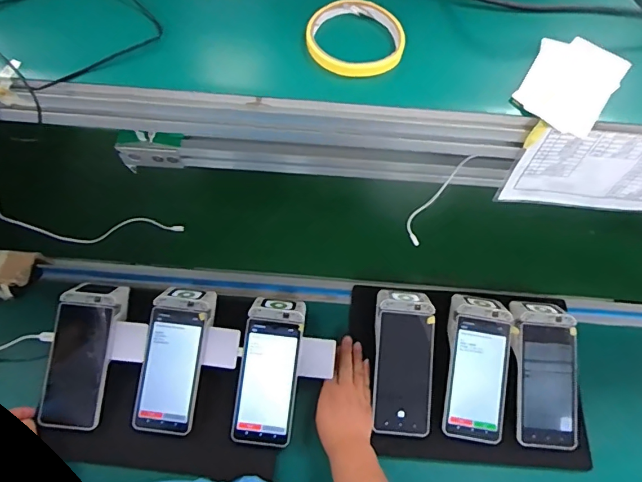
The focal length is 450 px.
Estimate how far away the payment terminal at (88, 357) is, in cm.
66.0
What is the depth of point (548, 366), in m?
0.643
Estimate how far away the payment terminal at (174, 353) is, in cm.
65.4
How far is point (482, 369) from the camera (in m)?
0.645
